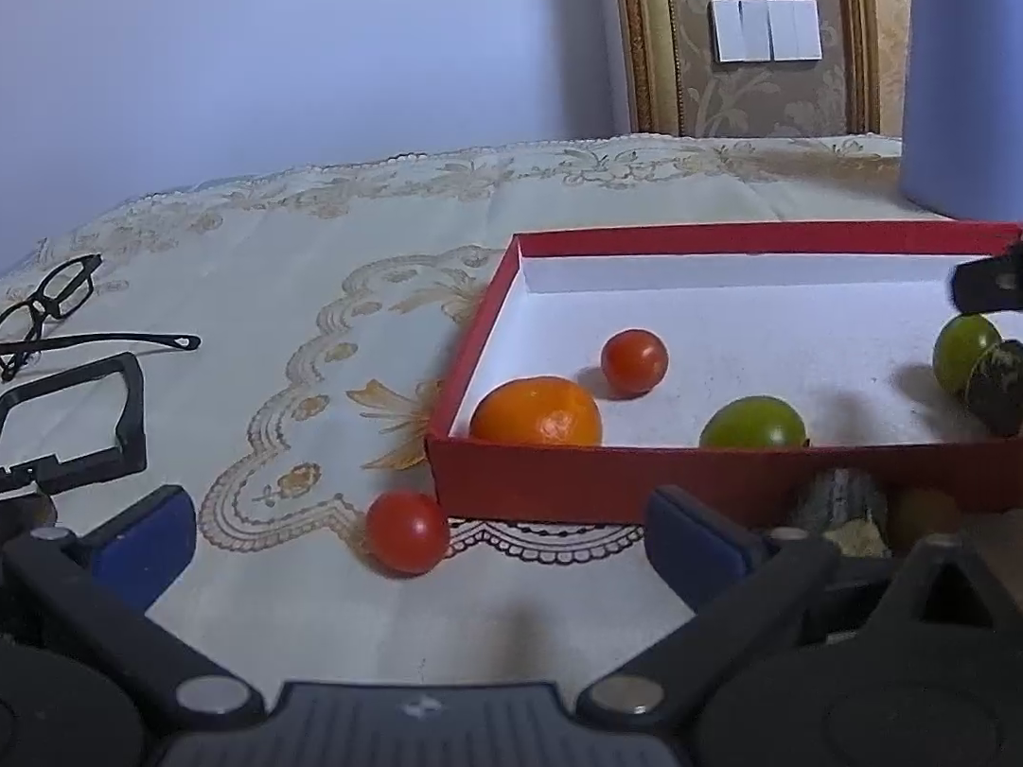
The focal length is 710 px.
### Is the blue kettle less or more of a hazard to an arm working on the right side of the view than to one on the left?
more

### To line the red tomato seen at 406,527 up horizontally with the blue kettle in the image, which way should it not slide, left or right?
left

### Suppose a leash fixed at the camera lets a toy go as far as the red tomato seen at 406,527 at most. Could the toy get to the blue kettle?
no

### Assuming the red tomato seen at 406,527 and the blue kettle were identical in real size, which would cover fewer pixels, the blue kettle or the red tomato seen at 406,527?
the blue kettle

